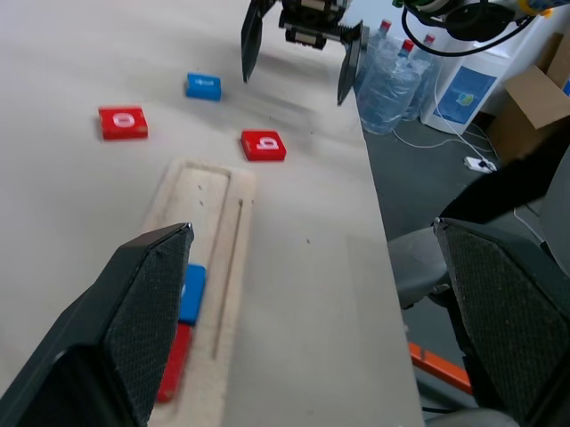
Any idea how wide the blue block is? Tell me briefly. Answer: 3.2 cm wide.
